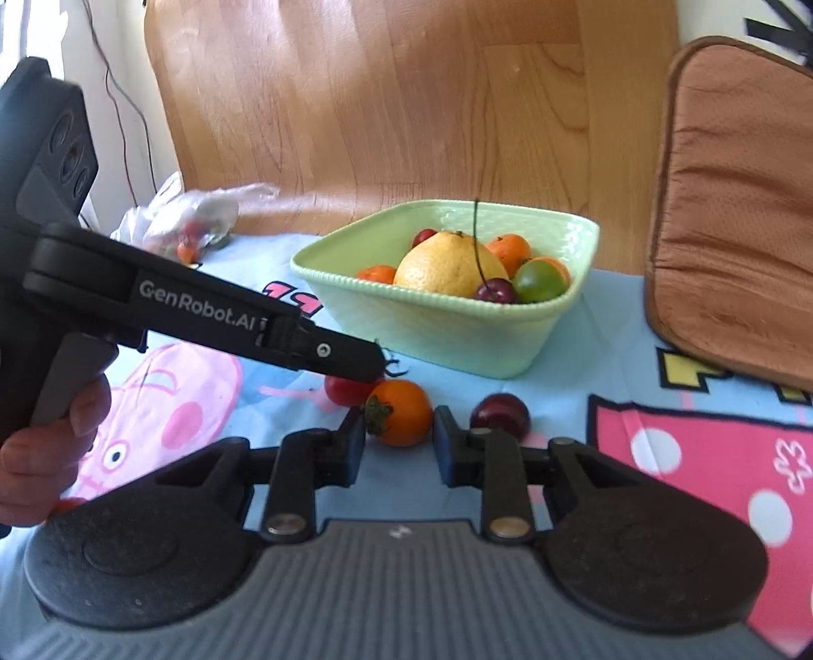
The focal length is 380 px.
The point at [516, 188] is 5 cm above the table.
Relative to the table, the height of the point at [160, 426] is 0 cm.
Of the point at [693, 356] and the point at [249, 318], the point at [693, 356] is lower.
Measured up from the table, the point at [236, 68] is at 24 cm.
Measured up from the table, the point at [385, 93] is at 15 cm.
